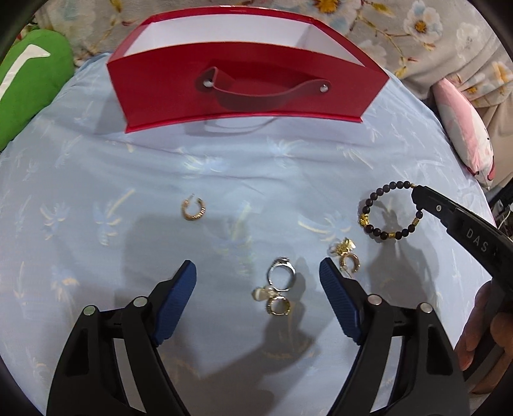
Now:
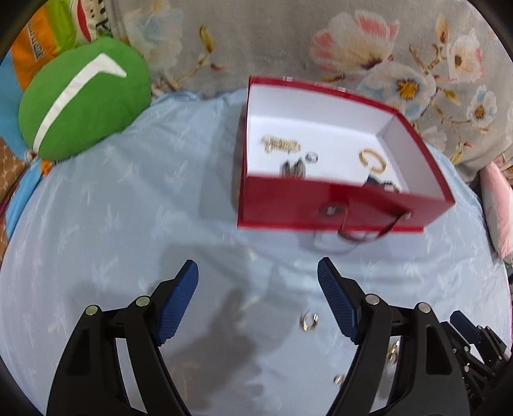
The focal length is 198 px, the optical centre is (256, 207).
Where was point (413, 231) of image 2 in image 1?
[347, 119]
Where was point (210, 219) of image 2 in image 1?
[103, 133]
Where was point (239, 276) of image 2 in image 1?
[118, 172]
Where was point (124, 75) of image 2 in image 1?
[48, 55]
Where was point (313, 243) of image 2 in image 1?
[204, 128]
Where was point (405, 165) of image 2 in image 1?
hidden
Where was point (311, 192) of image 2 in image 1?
[174, 62]
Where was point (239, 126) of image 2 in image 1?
hidden
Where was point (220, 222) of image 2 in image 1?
[111, 133]
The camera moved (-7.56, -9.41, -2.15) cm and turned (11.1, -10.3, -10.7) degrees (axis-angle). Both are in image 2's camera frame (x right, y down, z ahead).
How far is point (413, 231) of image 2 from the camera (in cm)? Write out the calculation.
Match in image 1: (347, 119)
Lens distortion: too large to triangulate
Estimated depth ≈ 26.1 cm
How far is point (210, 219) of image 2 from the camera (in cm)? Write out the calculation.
Match in image 1: (103, 133)
Lens distortion: too large to triangulate
Estimated depth ≈ 23.7 cm
